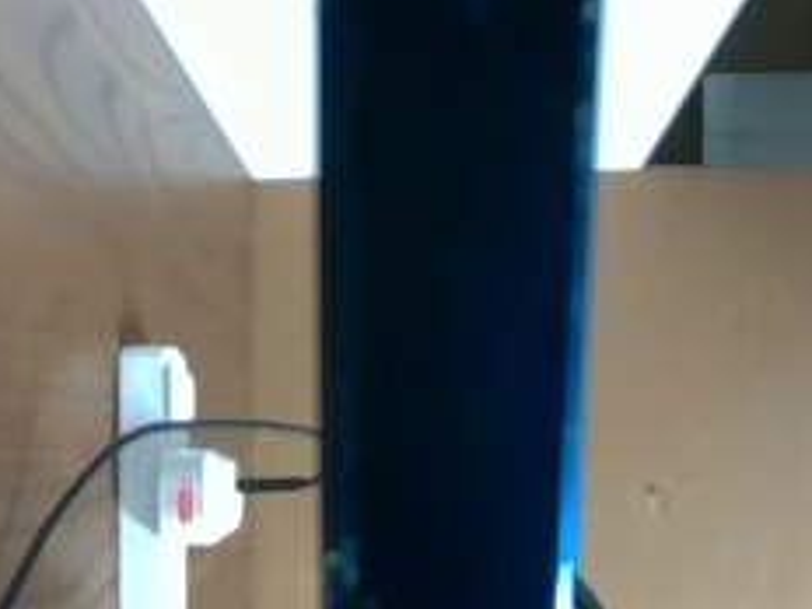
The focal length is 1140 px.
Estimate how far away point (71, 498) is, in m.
0.534
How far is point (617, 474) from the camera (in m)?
1.008
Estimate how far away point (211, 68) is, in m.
0.778
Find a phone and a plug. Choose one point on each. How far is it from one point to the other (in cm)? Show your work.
Phone: at (467, 355), depth ≈ 5.1 cm
Plug: at (201, 488), depth ≈ 59.1 cm
Gap across the image ≈ 12.6 cm
Depth gap = 59.1 - 5.1 = 54.0 cm
Distance = √(gap across the image² + depth gap²) = √(12.6² + 54.0²) = 55.5 cm
